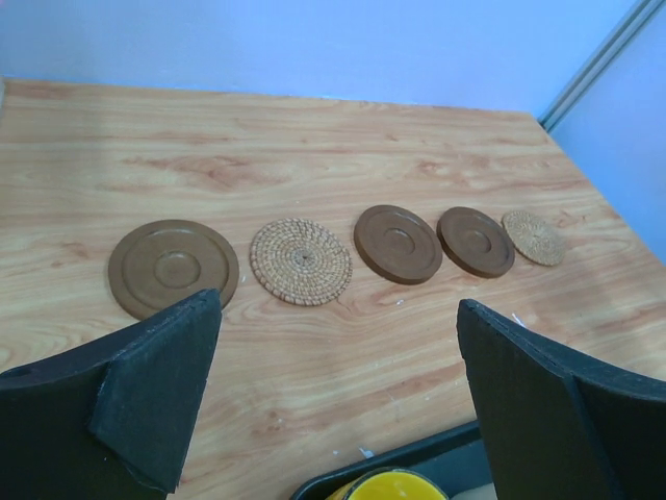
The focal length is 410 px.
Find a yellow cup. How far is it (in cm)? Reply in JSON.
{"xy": [385, 483], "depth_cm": 24.7}
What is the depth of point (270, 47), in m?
0.524
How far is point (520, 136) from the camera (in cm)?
76.4
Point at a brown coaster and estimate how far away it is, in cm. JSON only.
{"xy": [170, 259], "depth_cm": 36.8}
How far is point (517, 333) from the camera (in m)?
0.104
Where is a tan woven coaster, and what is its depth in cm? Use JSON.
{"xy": [299, 260], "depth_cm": 41.8}
